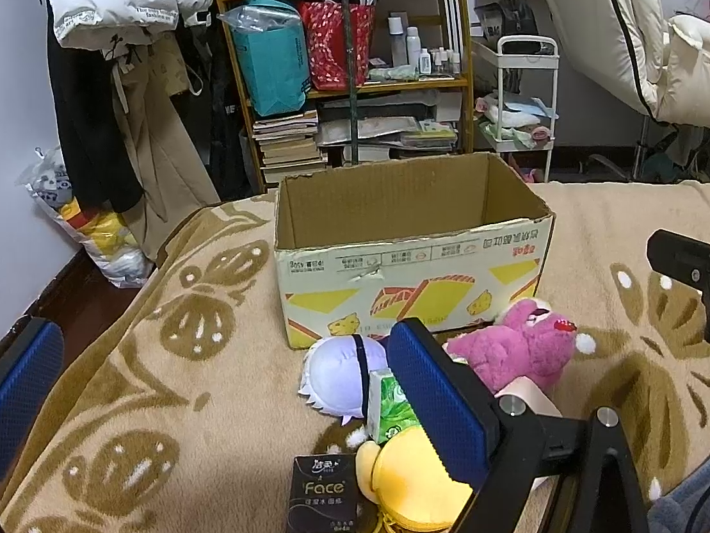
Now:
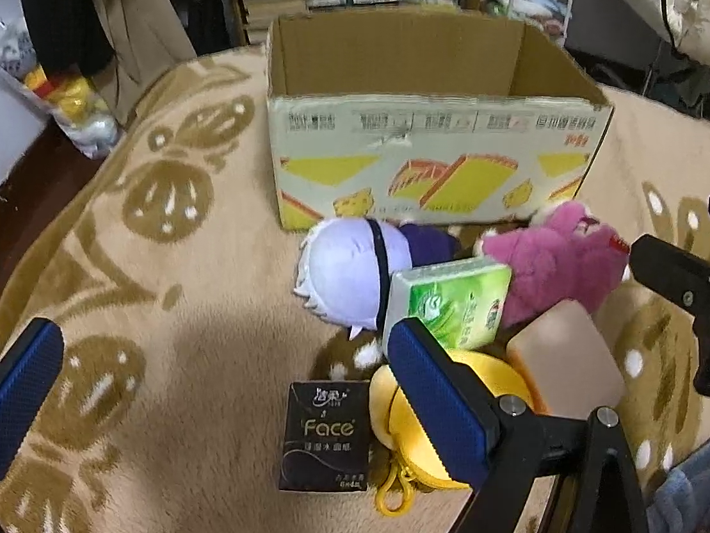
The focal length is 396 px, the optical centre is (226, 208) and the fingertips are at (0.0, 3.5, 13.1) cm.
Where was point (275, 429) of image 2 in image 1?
[283, 494]
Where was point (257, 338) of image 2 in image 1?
[269, 429]
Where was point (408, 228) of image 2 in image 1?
[387, 340]
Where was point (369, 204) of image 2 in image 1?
[355, 324]
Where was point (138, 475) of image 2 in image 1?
[171, 532]
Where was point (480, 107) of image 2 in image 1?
[433, 242]
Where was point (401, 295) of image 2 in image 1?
[377, 388]
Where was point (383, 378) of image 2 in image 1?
[366, 450]
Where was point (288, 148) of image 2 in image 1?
[291, 287]
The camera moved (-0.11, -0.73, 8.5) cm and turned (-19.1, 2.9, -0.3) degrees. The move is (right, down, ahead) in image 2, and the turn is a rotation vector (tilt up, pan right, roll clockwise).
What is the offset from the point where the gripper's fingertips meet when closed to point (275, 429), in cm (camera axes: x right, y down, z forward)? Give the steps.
Match in image 1: (283, 494)
Lens distortion: too large to triangulate
Estimated depth ~ 20.6 cm
Right of the camera ~ 2.9 cm
Down from the camera ~ 13.0 cm
From the fingertips = (right, down, depth) - fingertips = (2.9, 13.0, 20.6) - (0.0, 3.5, 13.1) = (2.9, 9.5, 7.5) cm
Is that point where the fingertips would close? no
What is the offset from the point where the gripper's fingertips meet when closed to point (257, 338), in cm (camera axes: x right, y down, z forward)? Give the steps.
Match in image 1: (269, 429)
Lens distortion: too large to triangulate
Estimated depth ~ 24.7 cm
Right of the camera ~ 2.0 cm
Down from the camera ~ 8.4 cm
From the fingertips = (right, down, depth) - fingertips = (2.0, 8.4, 24.7) - (0.0, 3.5, 13.1) = (2.0, 4.9, 11.6) cm
Is that point where the fingertips would close? no
